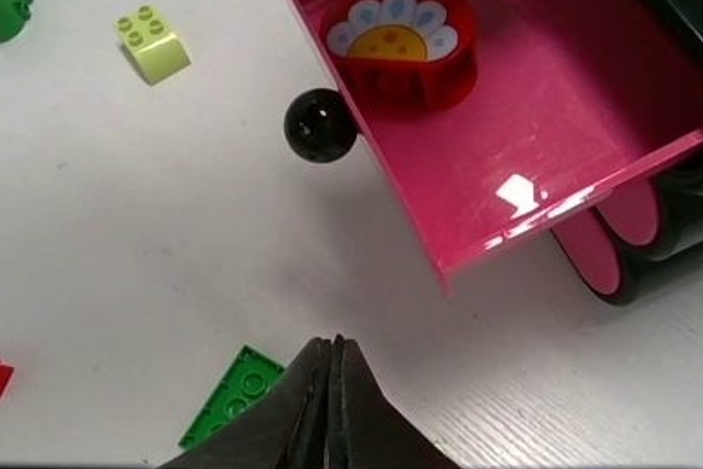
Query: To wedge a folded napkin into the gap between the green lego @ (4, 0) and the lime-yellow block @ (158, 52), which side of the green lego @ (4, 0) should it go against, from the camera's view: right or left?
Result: Right.
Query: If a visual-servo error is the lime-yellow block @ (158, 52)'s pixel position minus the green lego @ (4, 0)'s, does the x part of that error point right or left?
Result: Right.
